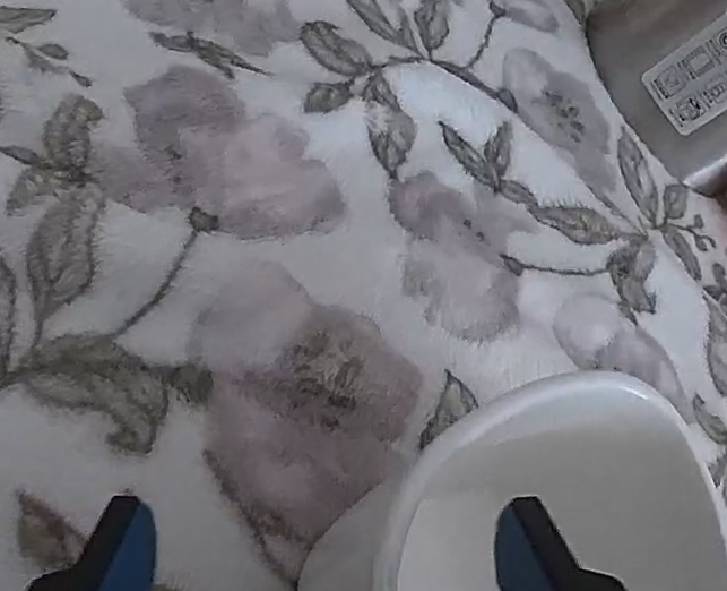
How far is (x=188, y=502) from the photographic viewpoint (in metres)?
0.15

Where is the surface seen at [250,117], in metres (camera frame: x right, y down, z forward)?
(-0.033, -0.054, 0.203)

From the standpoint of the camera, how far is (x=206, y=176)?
0.615 feet

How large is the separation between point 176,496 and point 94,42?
0.431ft

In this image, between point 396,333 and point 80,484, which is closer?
point 80,484

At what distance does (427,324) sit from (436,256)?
0.03 m

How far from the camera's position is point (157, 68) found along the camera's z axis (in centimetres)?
19.3

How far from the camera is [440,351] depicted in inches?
8.19

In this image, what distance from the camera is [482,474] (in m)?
0.19

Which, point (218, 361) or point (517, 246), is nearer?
point (218, 361)

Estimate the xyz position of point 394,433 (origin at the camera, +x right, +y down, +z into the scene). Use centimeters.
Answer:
(0.9, 3.8, 19.0)

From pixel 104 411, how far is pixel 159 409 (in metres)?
0.01

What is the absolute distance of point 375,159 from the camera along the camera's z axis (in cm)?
22.3

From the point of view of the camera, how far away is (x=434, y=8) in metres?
0.28

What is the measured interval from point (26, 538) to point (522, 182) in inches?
8.19

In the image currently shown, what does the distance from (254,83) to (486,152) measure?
92 mm

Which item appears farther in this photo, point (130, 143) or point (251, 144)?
point (251, 144)

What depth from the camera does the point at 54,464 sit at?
142 millimetres

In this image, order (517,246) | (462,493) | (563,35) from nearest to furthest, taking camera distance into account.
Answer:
(462,493) → (517,246) → (563,35)

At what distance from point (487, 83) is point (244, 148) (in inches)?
4.83

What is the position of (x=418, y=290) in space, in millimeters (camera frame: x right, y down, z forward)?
(17, -2, 212)

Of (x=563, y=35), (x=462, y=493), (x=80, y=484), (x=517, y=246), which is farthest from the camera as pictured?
(x=563, y=35)

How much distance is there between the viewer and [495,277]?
232 millimetres
